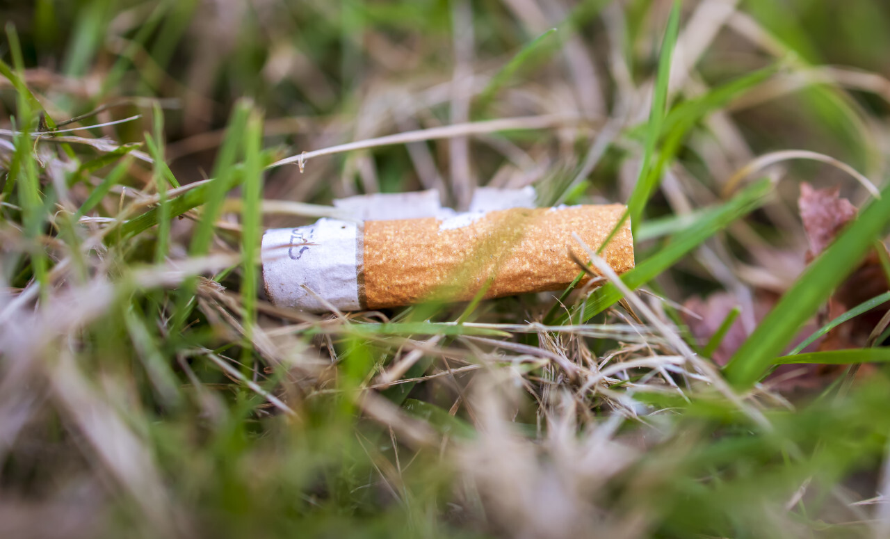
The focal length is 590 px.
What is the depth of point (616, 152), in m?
0.06
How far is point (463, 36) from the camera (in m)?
0.07
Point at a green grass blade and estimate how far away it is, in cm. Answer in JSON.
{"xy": [250, 221], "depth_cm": 4.1}
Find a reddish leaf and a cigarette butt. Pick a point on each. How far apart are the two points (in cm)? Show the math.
Reddish leaf: pixel (823, 215), depth ≈ 5.2 cm
Cigarette butt: pixel (436, 257), depth ≈ 4.6 cm
Gap in the image plane ≈ 3.5 cm
Depth gap = 5.2 - 4.6 = 0.6 cm
Distance = √(gap in the image plane² + depth gap²) = √(3.5² + 0.6²) = 3.6 cm
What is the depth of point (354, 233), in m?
0.05
